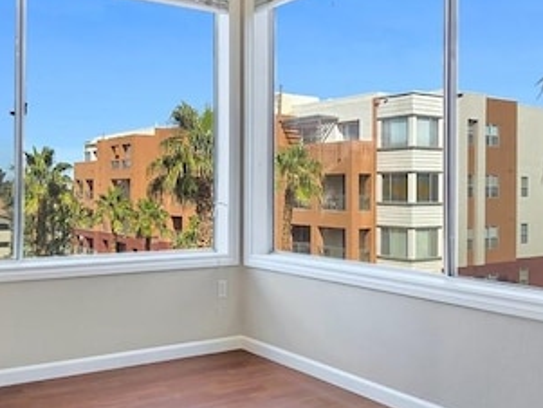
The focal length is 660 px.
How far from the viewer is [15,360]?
3.74 m

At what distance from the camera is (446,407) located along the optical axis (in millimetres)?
3239

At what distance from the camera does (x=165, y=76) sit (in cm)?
438

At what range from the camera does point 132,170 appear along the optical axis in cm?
429

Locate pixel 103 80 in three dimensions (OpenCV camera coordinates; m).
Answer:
(-1.09, -0.80, 4.13)

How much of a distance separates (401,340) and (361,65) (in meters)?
1.55

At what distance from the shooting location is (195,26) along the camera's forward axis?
449 cm

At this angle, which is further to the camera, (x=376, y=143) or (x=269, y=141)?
(x=269, y=141)

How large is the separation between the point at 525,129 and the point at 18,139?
109 inches

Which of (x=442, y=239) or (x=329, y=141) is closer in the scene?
(x=442, y=239)

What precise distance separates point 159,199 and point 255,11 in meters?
1.44

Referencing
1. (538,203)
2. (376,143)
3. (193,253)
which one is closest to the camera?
(538,203)

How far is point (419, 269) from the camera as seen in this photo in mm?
3546

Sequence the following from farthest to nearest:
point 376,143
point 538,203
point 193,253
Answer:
point 193,253, point 376,143, point 538,203

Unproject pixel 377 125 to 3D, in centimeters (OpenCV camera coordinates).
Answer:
(60, -45, 375)

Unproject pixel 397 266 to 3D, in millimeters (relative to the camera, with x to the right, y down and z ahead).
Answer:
(676, 328, 3654)

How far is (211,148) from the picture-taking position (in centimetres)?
459

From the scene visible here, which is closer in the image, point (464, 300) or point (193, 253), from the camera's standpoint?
point (464, 300)

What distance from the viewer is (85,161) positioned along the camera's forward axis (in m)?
4.10

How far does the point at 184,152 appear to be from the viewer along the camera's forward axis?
4501 mm

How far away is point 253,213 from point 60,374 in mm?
1598

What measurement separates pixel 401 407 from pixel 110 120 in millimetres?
2414

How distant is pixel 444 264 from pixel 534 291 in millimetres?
516
